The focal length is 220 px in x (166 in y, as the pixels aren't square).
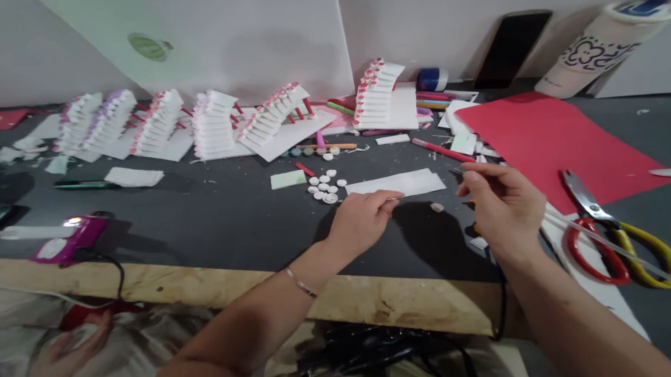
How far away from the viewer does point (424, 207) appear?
1.159 ft

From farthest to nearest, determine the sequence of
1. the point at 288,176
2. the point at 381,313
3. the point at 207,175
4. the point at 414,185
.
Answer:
the point at 207,175, the point at 288,176, the point at 414,185, the point at 381,313

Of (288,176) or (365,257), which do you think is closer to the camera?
(365,257)

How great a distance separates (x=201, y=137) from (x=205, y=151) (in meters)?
0.042

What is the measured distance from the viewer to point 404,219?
34.8 centimetres

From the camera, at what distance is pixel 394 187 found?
1.233ft

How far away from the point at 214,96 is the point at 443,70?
490 mm

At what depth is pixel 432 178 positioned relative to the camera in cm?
37.3

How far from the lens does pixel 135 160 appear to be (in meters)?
0.520

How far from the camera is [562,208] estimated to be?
31.9 cm

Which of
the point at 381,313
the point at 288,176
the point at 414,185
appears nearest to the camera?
the point at 381,313

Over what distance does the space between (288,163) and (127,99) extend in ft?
1.447

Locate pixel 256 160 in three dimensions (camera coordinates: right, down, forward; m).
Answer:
(-0.162, -0.076, 0.462)

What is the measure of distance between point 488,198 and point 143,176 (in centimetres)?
57.5

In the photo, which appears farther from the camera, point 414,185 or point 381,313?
point 414,185

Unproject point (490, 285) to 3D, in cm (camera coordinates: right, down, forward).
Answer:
(20.3, 16.8, 29.2)

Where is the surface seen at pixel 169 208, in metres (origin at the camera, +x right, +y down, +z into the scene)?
(-0.312, 0.048, 0.437)

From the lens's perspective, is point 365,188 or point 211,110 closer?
point 365,188

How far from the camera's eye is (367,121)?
43.0 cm

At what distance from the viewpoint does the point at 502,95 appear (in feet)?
1.486

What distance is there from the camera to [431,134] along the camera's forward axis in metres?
0.426

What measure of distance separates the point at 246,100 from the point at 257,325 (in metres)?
0.543

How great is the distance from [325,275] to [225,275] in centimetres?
17.2
